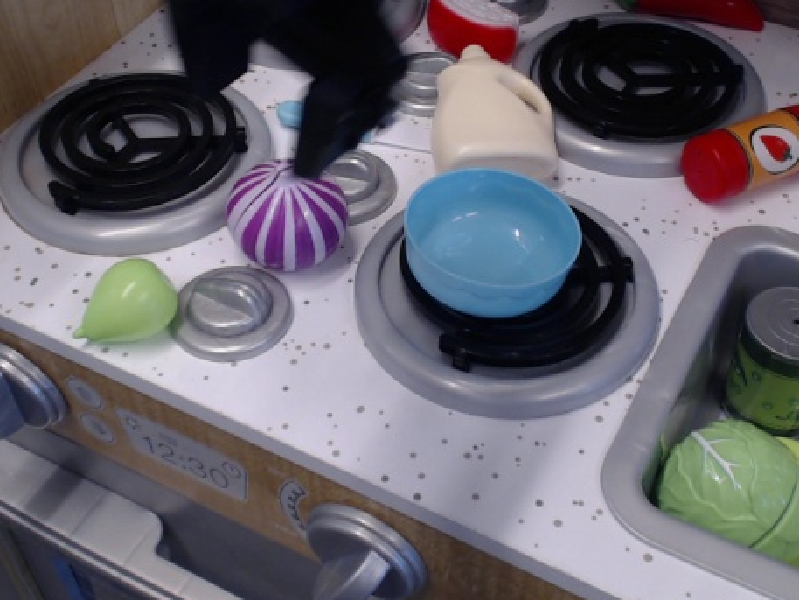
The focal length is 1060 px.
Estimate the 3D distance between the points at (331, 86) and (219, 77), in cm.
7.5
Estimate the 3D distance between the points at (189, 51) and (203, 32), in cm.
0.9
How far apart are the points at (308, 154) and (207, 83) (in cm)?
5.5
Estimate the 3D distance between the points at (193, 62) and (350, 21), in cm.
7.2
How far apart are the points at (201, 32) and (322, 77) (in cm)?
5.3
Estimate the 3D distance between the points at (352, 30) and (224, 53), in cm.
7.5
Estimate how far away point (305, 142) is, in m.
0.346
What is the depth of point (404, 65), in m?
0.313
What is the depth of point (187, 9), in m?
0.343
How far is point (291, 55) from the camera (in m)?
0.338
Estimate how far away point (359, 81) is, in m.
0.322
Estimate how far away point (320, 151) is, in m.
0.343
